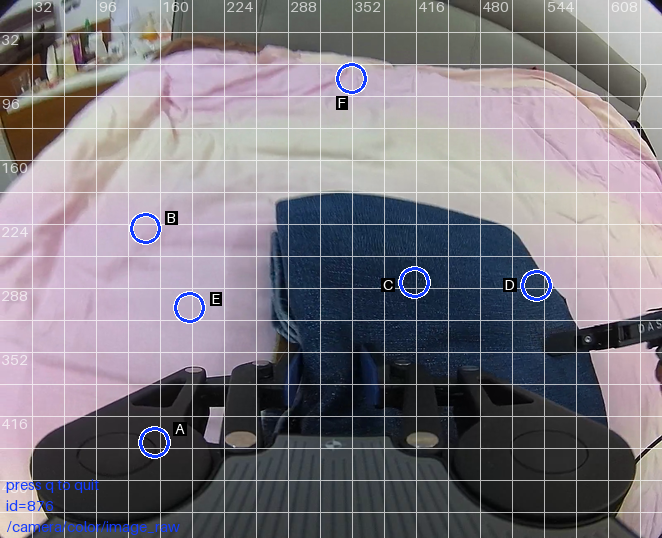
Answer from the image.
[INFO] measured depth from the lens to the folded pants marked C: 0.166 meters
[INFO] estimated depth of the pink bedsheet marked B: 0.226 meters
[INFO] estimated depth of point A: 0.051 meters
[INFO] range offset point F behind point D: 0.302 meters
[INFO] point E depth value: 0.193 meters
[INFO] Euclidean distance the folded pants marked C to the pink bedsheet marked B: 0.218 meters
